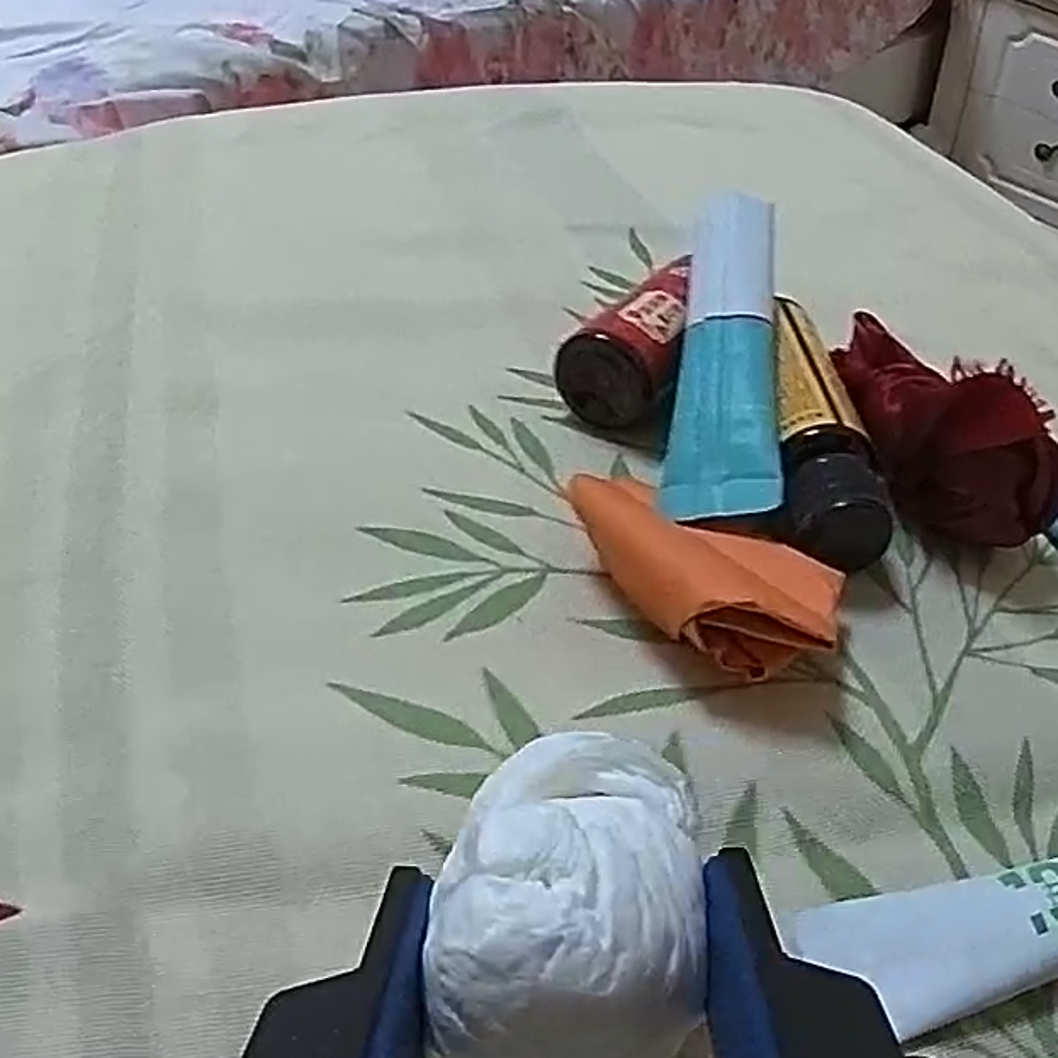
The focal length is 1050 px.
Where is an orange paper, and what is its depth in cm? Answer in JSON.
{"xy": [715, 586], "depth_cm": 16.3}
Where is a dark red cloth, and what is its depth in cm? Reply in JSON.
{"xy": [962, 442], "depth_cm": 18.7}
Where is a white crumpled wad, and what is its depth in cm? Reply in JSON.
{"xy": [566, 960], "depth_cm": 9.8}
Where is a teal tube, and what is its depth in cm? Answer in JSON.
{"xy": [724, 382], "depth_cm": 20.1}
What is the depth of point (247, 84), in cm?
48.5
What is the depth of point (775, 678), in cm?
17.6
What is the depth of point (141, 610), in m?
0.178
